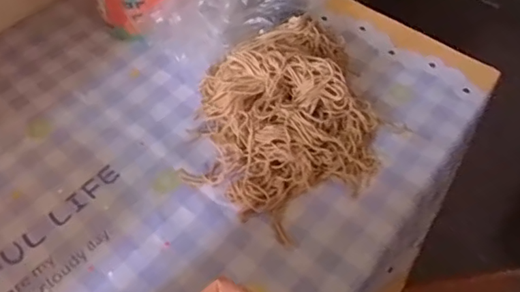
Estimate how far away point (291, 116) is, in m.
0.58
